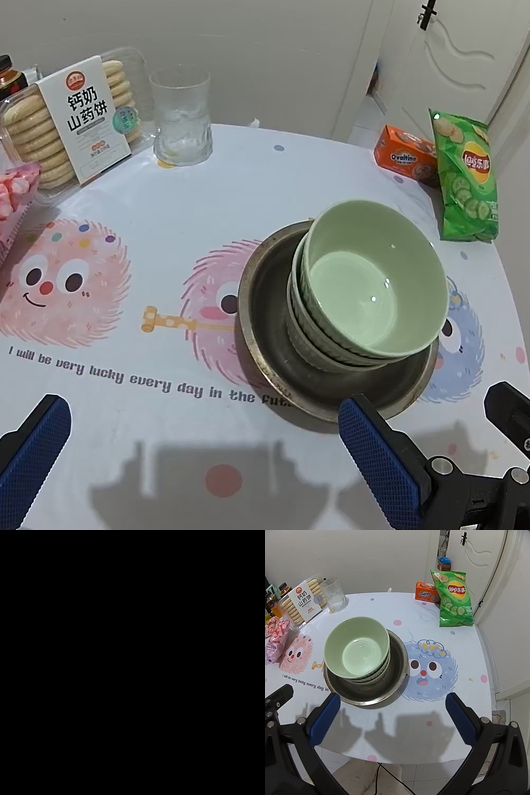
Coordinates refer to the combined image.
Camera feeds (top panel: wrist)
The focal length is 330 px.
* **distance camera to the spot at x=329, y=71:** 0.869m.
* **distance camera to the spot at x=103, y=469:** 0.195m.
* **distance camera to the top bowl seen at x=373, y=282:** 0.253m.
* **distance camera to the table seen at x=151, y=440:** 0.218m.
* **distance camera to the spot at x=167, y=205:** 0.348m.
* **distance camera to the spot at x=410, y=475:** 0.064m.
